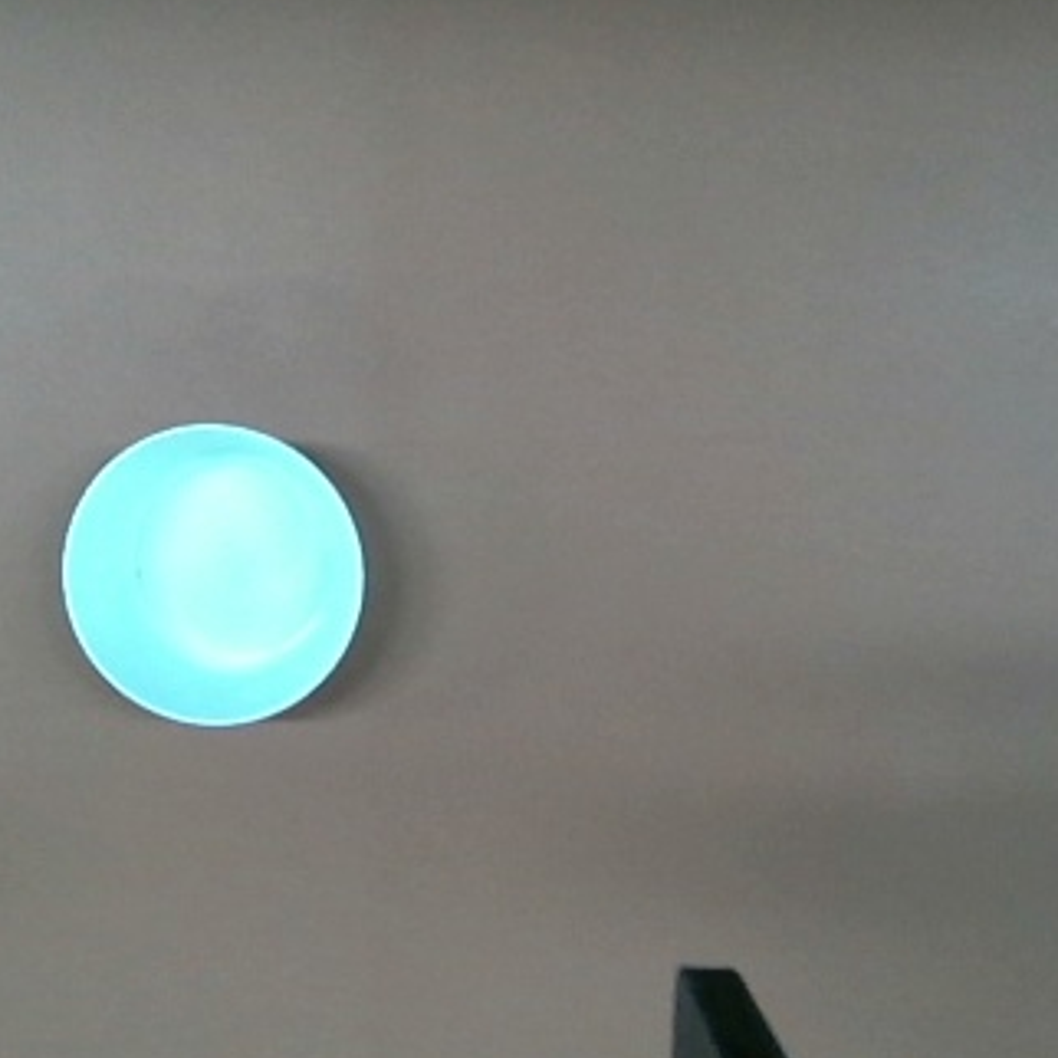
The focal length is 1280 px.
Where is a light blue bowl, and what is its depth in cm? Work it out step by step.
Location: (215, 566)
Endpoints: (64, 575), (363, 575)
Apparent size = 363 - 64 = 299 px
Real size ~ 12.2 cm
Depth = focal length * real size / apparent size = 1280 * 12.2 / 299 = 52.2 cm
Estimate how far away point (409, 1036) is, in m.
0.55
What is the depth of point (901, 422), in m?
0.52
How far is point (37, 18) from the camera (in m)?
0.54
